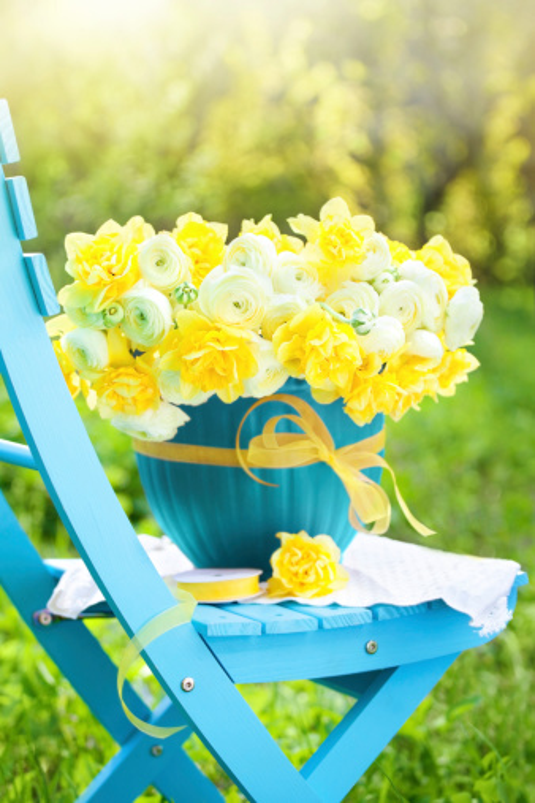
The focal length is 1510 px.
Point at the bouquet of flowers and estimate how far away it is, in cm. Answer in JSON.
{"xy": [260, 319], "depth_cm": 126.3}
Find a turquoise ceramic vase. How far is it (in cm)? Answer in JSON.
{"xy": [244, 502], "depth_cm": 135.6}
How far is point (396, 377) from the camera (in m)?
1.316
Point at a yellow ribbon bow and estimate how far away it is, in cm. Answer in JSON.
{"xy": [333, 456], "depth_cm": 133.7}
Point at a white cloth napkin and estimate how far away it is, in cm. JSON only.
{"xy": [364, 585], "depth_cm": 136.4}
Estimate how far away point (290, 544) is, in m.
1.334
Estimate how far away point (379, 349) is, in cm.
126.9
